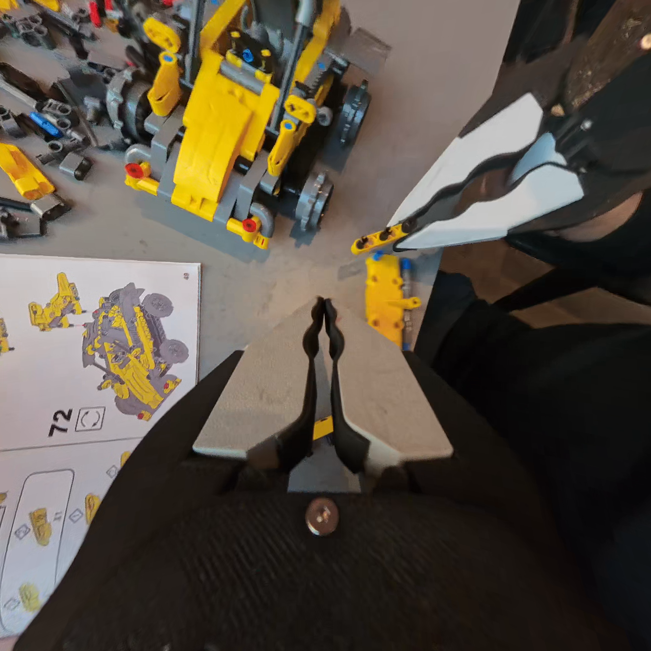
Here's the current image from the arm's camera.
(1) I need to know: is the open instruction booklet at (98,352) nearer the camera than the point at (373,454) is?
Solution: No
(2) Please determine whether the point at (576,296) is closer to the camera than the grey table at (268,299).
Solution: No
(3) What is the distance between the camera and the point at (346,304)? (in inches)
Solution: 7.6
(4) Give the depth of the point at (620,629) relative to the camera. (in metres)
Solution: 0.146
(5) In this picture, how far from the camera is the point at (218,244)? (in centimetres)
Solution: 17.9
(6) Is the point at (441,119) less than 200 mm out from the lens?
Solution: No
